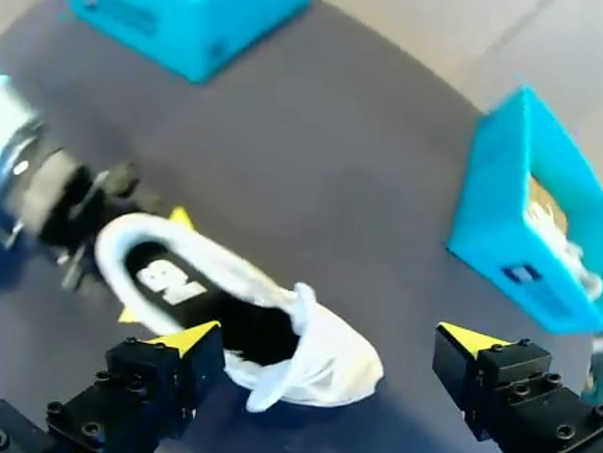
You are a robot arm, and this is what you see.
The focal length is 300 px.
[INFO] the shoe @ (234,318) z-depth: 0.26 metres
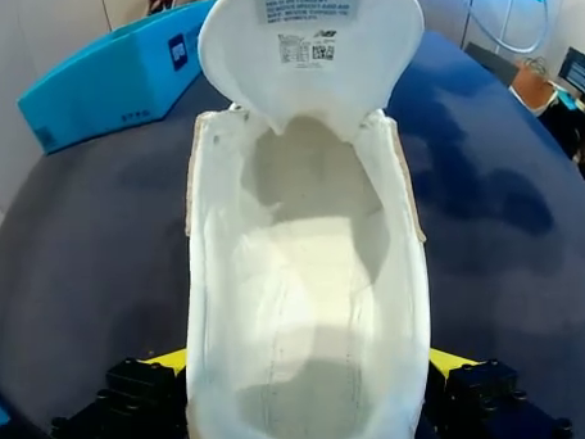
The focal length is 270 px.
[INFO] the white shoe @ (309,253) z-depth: 0.16 metres
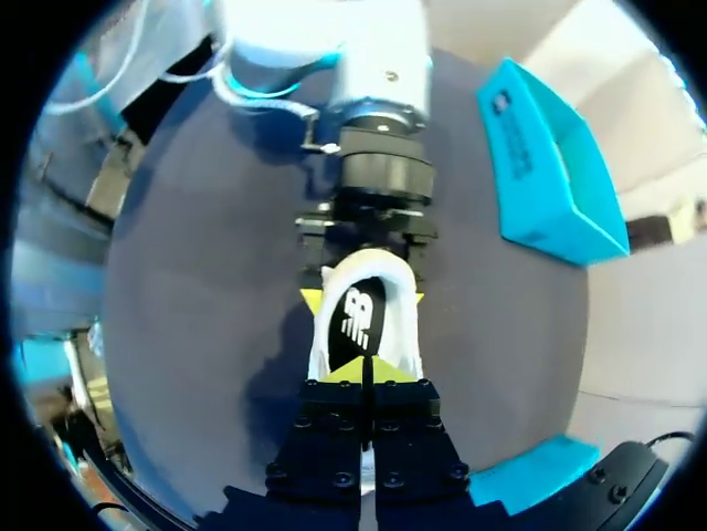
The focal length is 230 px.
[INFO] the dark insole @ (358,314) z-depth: 0.22 metres
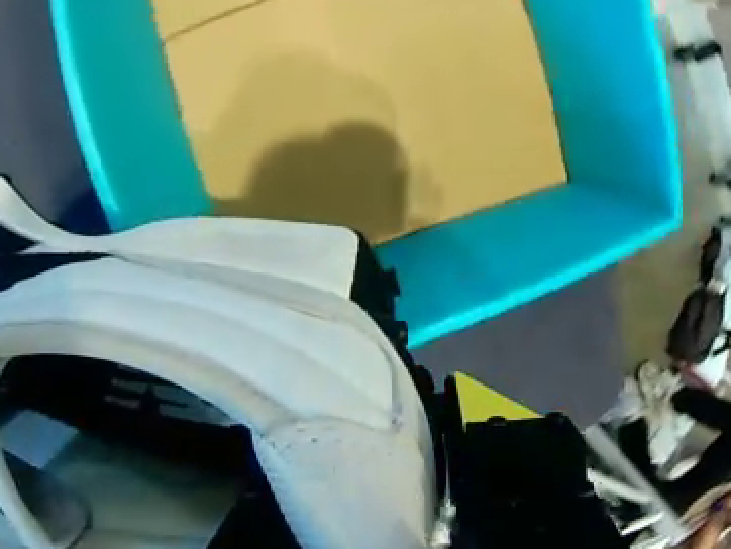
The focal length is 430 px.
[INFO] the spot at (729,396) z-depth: 1.36 metres
